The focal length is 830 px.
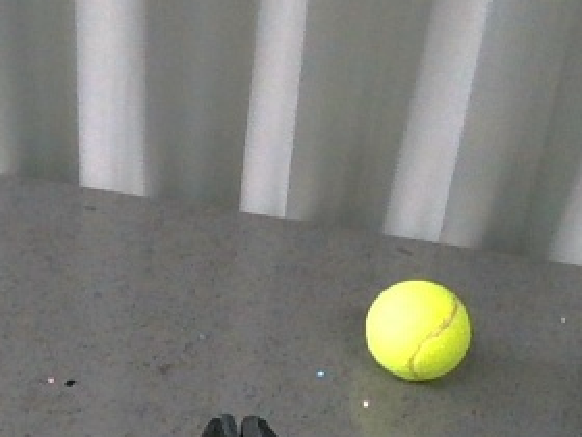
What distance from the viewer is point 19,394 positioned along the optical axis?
0.50 meters

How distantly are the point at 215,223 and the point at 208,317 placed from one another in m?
0.15

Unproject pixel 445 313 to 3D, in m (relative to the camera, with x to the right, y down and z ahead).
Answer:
(0.097, 0.061, 0.550)

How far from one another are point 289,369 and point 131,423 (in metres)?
0.12

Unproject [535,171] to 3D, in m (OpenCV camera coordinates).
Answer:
(0.195, -0.036, 0.719)

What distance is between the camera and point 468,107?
0.70 metres

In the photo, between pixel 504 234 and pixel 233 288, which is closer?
pixel 233 288

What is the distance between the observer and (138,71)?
2.323 feet

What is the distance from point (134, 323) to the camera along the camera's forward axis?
589 mm

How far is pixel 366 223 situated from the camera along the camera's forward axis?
756mm

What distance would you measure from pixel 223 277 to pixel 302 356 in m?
0.12

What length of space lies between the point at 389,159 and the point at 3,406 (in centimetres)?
38.6

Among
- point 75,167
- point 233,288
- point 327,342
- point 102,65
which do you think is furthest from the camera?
point 75,167

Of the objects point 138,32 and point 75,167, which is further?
point 75,167

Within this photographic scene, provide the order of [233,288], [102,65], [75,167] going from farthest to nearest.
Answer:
[75,167] > [102,65] > [233,288]

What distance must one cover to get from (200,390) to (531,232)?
13.74 inches

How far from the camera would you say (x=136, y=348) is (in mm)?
563

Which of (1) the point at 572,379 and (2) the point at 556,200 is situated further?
(2) the point at 556,200

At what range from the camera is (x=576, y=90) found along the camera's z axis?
2.252ft

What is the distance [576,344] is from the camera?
0.65 meters

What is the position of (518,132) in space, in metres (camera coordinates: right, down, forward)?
(0.177, -0.067, 0.704)

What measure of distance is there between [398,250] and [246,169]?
5.84 inches

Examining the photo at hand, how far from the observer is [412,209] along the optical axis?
0.74 m
